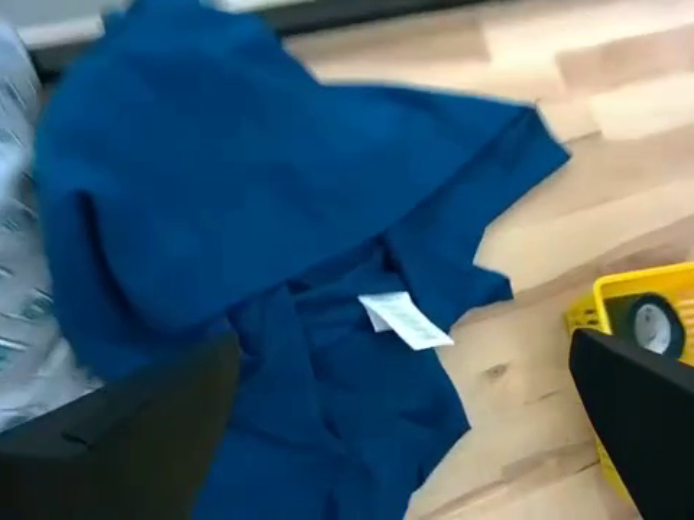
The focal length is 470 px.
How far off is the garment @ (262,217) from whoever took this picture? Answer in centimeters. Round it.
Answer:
~24 centimeters.
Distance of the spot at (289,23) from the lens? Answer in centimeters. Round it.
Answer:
~34 centimeters.
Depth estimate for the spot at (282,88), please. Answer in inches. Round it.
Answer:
~10 inches.
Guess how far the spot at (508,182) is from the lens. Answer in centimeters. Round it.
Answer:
~35 centimeters.
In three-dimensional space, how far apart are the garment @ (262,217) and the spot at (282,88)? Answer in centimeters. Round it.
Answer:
~7 centimeters.
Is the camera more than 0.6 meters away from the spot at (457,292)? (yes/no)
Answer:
No.
